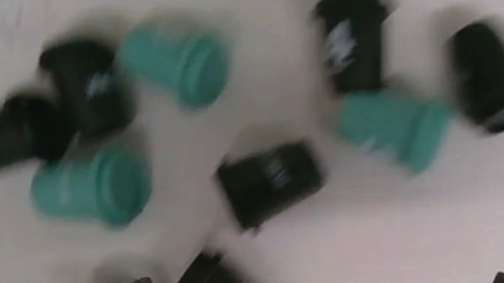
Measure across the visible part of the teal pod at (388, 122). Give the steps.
Real span ≈ 4.5 cm
Edges: (343, 104), (441, 143)
Span in the image = √((441 − 343)² + (143 − 104)²) = 105 px
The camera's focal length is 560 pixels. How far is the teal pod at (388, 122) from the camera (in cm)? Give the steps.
Distance from the camera = focal length × real span / span in the image = 560 × 4.5 / 105 = 24.0 cm
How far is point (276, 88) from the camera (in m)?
0.27
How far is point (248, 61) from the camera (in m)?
0.27
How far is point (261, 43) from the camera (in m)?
0.27
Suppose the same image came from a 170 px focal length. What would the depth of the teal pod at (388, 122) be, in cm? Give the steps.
Distance from the camera = focal length × real span / span in the image = 170 × 4.5 / 105 = 7.3 cm
